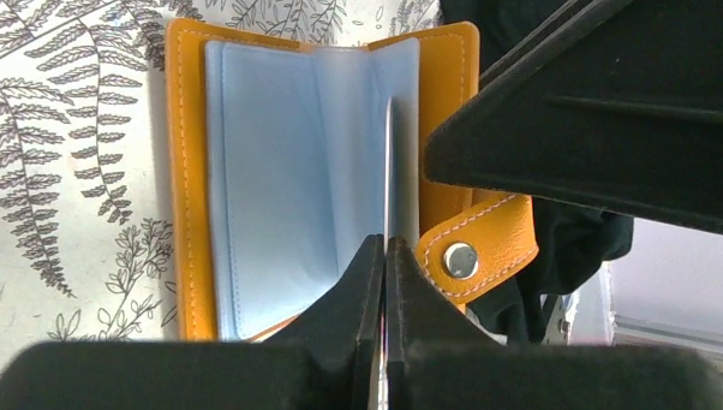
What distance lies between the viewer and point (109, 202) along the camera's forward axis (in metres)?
0.143

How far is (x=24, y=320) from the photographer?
0.129 metres

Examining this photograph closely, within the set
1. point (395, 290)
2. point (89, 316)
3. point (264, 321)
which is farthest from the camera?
point (264, 321)

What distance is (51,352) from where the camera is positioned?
35 mm

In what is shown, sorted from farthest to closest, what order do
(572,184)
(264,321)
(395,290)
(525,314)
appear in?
(525,314), (264,321), (572,184), (395,290)

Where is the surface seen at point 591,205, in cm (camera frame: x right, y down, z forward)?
(5.4, 0.0, 11.7)

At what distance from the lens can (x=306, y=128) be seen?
181 millimetres

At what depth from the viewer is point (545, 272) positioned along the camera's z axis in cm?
30.1

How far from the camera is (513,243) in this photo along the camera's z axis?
0.483 ft

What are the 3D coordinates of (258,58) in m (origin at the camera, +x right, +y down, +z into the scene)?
(-0.033, -0.048, 0.167)

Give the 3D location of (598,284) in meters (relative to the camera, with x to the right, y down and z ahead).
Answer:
(0.294, 0.098, 0.626)

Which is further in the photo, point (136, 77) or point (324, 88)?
point (324, 88)

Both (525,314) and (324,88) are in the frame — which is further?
(525,314)

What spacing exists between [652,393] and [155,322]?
150 mm

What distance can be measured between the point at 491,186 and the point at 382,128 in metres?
0.055

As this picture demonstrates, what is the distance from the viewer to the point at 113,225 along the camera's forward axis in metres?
0.144

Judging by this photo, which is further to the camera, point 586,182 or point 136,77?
point 136,77

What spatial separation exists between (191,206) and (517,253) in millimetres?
97

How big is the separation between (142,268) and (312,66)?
0.087 meters

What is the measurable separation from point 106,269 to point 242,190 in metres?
0.044

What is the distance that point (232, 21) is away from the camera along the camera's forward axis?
169mm

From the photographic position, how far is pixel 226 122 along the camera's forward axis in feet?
0.530
